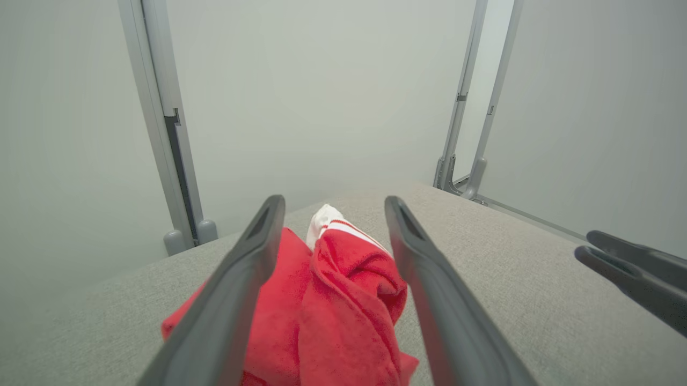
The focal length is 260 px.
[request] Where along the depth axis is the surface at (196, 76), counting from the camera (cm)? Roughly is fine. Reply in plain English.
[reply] About 50 cm.
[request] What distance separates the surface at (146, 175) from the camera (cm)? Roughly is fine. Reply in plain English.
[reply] Maybe 51 cm.
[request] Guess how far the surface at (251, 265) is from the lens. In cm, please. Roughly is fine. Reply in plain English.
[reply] The camera is 7 cm from the surface at (251, 265).
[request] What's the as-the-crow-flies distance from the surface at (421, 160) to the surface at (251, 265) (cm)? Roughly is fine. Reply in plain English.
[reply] The distance is about 111 cm.
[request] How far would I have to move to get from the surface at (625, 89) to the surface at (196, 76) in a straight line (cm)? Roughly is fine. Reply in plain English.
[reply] Approximately 105 cm.
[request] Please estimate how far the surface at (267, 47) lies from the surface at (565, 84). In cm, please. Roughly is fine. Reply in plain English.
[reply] About 85 cm.
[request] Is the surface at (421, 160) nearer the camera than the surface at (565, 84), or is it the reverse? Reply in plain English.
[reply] The surface at (565, 84) is closer to the camera.
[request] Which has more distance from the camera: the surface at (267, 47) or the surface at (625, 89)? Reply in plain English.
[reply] The surface at (625, 89), it's more distant.
